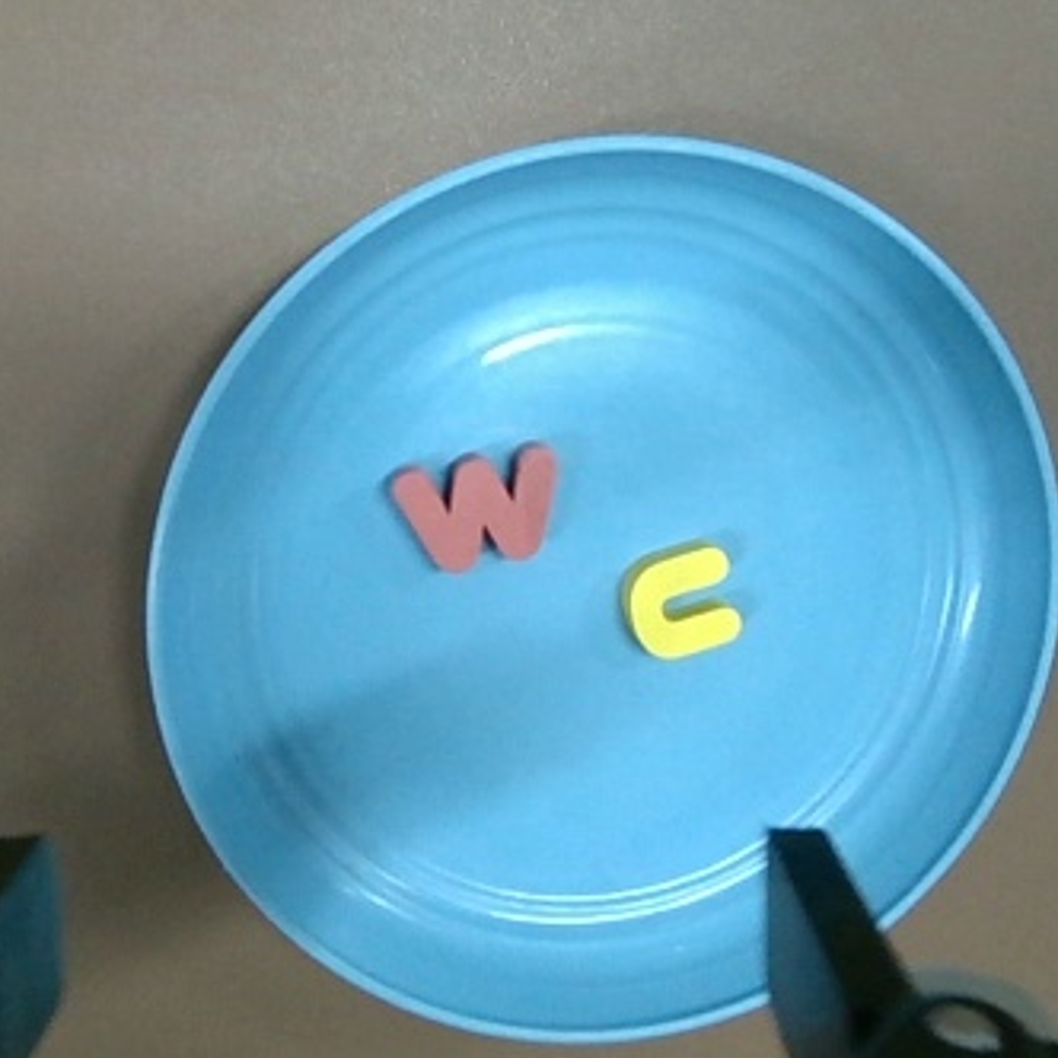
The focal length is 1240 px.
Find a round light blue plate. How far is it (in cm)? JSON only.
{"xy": [498, 811], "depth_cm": 27.9}
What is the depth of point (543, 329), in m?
0.27
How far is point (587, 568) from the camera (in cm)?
27.5
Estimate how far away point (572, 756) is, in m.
0.28
